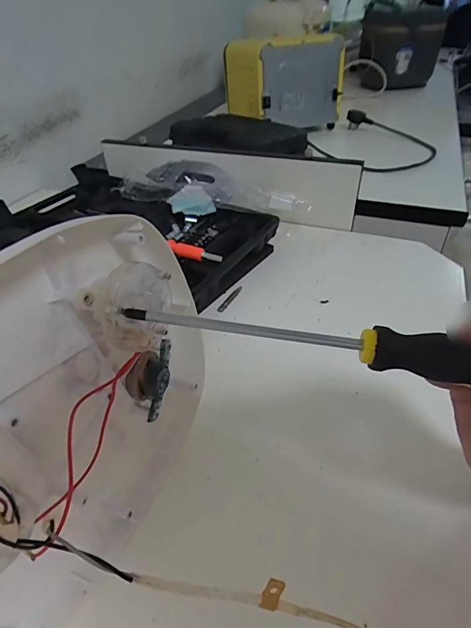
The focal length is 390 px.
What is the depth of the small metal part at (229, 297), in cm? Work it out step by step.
Edge pixels: (241, 286), (218, 312)
Physical size ≈ 4.0 cm
Size in pixels = √((241 - 218)² + (312 - 286)²) = 35 px
Depth = focal length · physical size / size in pixels = 390 · 4.0 / 35 = 44.6 cm
